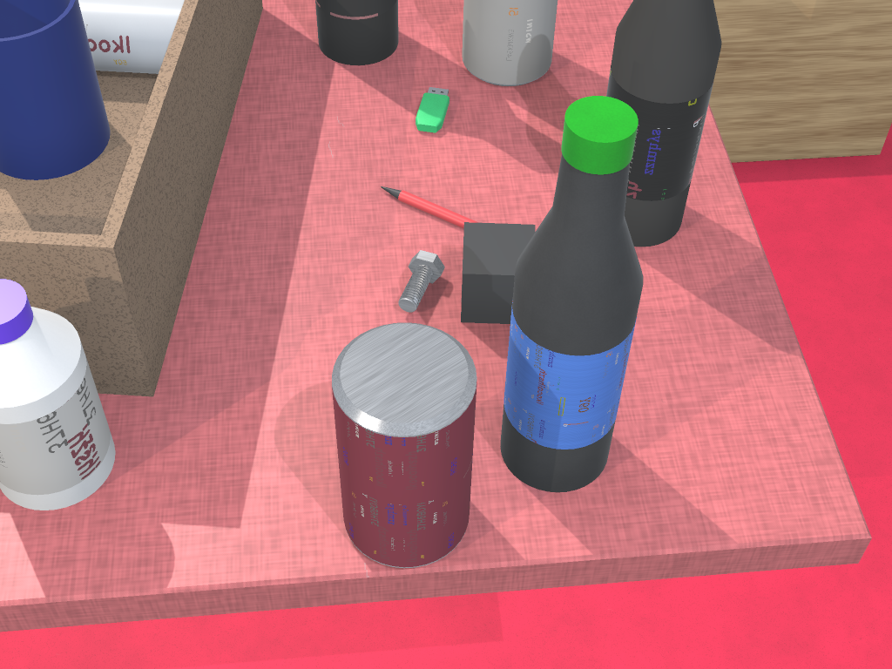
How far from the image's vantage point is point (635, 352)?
0.720m

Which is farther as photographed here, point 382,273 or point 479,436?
point 382,273

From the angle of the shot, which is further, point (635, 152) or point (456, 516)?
point (635, 152)

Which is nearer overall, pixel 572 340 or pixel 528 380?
pixel 572 340

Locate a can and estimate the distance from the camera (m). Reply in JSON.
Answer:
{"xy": [405, 442], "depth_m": 0.535}

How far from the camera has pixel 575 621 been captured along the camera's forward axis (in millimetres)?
1459

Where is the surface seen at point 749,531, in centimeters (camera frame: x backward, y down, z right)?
(-64.0, 10.4, 16.0)

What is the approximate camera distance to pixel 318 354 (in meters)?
0.715

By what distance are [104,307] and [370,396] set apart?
0.178m

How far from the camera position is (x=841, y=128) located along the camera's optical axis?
1.966 meters

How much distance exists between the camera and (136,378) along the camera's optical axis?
68.0 cm

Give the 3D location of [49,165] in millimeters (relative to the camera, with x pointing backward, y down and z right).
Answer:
(-797, -110, -260)

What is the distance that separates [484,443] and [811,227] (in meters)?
1.370

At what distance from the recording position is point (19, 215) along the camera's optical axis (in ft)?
2.566

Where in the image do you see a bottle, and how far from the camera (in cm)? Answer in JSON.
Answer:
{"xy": [574, 308], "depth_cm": 54.7}

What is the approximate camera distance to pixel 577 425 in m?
0.609

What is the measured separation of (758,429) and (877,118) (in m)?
1.432

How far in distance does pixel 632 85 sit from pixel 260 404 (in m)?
0.278

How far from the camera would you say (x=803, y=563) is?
65.5 centimetres
